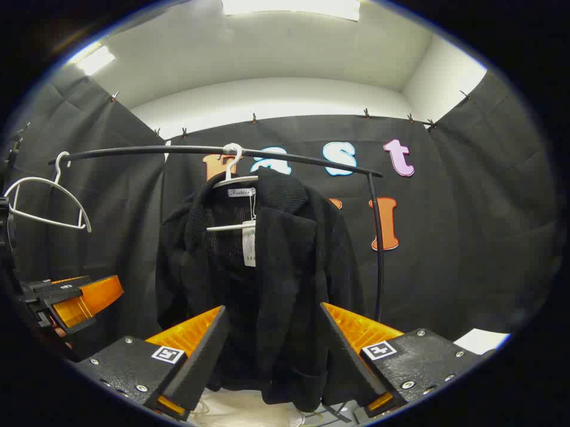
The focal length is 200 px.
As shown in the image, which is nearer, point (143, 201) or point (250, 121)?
point (143, 201)

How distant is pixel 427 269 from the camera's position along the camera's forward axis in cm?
85.2

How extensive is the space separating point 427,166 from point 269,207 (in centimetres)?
122.2

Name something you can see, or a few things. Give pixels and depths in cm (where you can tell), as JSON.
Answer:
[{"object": "white hanger", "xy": [249, 179]}, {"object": "empty hanger", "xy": [43, 201]}, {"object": "black rail", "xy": [220, 150], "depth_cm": 38.2}]

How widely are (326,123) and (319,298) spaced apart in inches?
49.32

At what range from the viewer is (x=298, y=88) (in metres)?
1.35

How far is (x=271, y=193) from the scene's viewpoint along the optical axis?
0.31 metres

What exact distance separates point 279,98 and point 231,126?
511 mm

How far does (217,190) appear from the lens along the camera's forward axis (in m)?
0.38

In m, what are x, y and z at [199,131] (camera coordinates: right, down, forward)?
(-0.652, -0.742, 1.259)

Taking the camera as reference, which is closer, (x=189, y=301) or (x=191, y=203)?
(x=189, y=301)

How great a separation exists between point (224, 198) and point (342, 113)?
4.079 feet

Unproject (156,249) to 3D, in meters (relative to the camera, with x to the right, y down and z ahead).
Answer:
(-0.810, 0.257, 0.989)

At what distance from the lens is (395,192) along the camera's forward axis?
0.98 metres

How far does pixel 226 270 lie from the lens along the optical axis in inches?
13.58

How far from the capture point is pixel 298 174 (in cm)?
113.7

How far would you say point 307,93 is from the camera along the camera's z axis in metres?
1.32

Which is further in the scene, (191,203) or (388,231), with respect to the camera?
(388,231)
